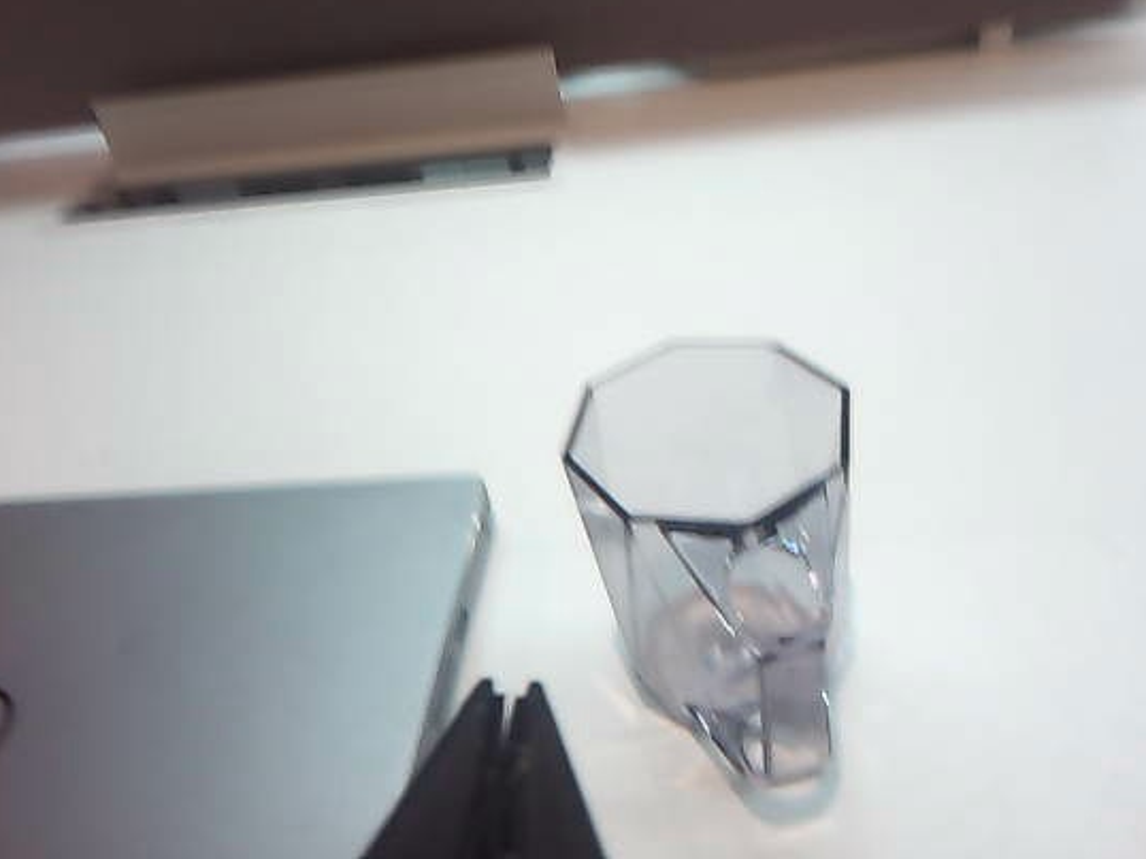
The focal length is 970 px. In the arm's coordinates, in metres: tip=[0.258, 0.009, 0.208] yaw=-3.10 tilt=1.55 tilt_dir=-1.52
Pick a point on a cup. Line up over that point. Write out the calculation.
Cup: pixel (723, 550)
Where the gripper would land: below the image
Offset right in the image ≈ 0.024 m
Offset up in the image ≈ 0.111 m
Image right, in the arm's axes = (cos(yaw), sin(yaw)) = (cos(-3.10), sin(-3.10)) = (-0.999, -0.042)
Image up, in the arm's axes = (-sin(yaw), cos(yaw)) = (0.042, -0.999)
Move = offset right * image right + offset up * image up = 0.024 * (-0.999, -0.042) + 0.111 * (0.042, -0.999) = (-0.019, -0.112) m
Goal = tip + move = (0.258, 0.009) + (-0.019, -0.112) = (0.239, -0.103) m
Distance to move = sqrt((-0.019)^2 + (-0.112)^2) = 0.114 m
Already lined up (within 0.02 m)? 0.114 >= 0.02, so no
